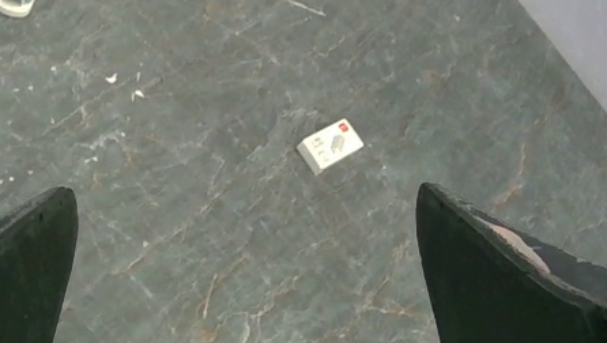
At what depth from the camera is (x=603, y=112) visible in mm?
787

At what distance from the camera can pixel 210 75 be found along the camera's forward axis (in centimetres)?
51.5

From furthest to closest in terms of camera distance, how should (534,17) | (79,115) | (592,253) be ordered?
(534,17), (592,253), (79,115)

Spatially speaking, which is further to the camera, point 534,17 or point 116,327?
point 534,17

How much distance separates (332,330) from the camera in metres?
0.462

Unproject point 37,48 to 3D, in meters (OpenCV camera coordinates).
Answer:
(-0.212, -0.098, 0.446)

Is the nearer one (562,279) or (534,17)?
(562,279)

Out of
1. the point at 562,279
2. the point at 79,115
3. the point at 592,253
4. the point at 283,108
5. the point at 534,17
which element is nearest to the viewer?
the point at 562,279

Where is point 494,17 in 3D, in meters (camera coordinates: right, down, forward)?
(0.247, -0.202, 0.776)

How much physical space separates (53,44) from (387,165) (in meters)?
0.316

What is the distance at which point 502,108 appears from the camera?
69.2cm

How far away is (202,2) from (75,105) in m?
0.175

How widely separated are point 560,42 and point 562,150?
0.625ft

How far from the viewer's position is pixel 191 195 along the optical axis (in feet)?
1.491

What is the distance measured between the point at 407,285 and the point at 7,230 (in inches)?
17.41

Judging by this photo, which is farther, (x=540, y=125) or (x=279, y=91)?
(x=540, y=125)

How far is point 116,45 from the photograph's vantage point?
1.582ft

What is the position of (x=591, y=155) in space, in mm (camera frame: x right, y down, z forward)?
(339, -21, 729)

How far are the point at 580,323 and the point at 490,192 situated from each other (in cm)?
55.7

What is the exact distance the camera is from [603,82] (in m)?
0.798

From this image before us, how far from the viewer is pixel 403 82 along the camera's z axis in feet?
2.071

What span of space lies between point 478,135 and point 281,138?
0.244 meters

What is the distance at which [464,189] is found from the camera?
601 mm
